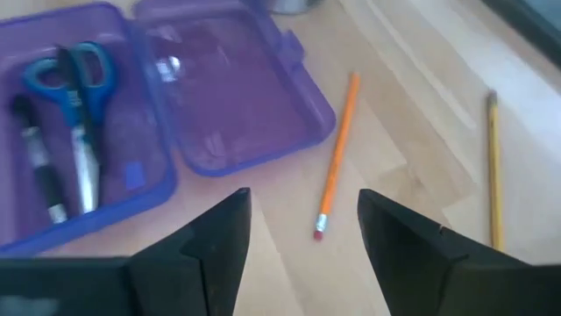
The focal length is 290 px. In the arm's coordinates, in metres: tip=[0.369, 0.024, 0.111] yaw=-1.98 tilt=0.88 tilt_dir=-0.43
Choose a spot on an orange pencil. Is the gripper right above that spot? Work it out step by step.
Orange pencil: at (337, 158)
Where the gripper would land: (291, 261)
Error right in the image ~ 0.043 m
Error up in the image ~ 0.087 m
Image right, in the arm's axes = (cos(yaw), sin(yaw)) = (cos(-1.98), sin(-1.98)) = (-0.398, -0.917)
Image up, in the arm's axes = (-sin(yaw), cos(yaw)) = (0.917, -0.398)
Move = error right * image right + error up * image up = 0.043 * (-0.398, -0.917) + 0.087 * (0.917, -0.398) = (0.063, -0.074) m
Target = tip + move = (0.369, 0.024) + (0.063, -0.074) = (0.432, -0.050) m
Distance to move = sqrt(0.063**2 + (-0.074)**2) = 0.097 m
Lined up (within 0.02 m)? 0.097 >= 0.02, so no
